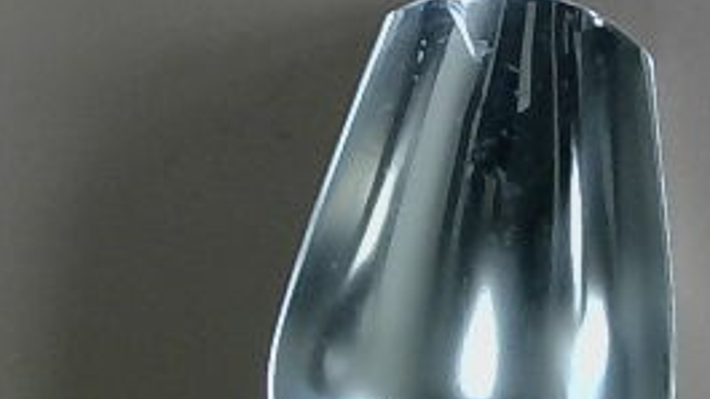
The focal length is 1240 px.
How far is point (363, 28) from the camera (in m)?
0.34
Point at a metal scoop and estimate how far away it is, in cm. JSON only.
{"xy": [470, 354], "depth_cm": 31.1}
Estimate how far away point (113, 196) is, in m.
0.34
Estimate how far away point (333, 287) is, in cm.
31.0
